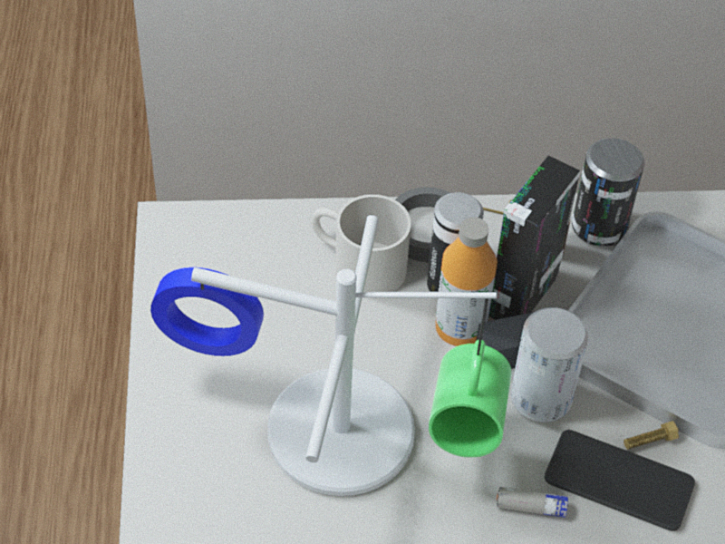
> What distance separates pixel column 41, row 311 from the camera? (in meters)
2.56
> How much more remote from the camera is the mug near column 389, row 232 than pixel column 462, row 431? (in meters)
0.23
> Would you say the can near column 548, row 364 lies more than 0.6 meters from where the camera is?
Yes.
